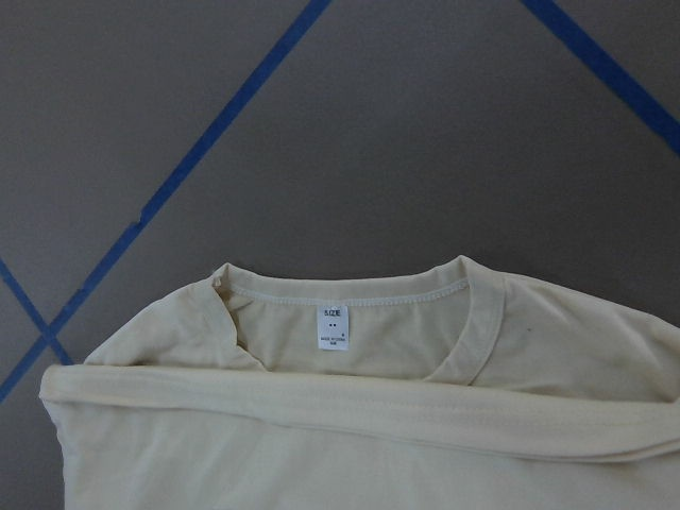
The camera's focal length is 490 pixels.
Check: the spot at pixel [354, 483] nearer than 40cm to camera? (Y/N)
Y.
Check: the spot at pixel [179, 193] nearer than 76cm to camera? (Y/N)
Y.
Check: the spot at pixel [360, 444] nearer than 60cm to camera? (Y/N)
Y.
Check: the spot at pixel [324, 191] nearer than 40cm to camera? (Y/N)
Y.
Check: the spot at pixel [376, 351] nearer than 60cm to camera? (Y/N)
Y.
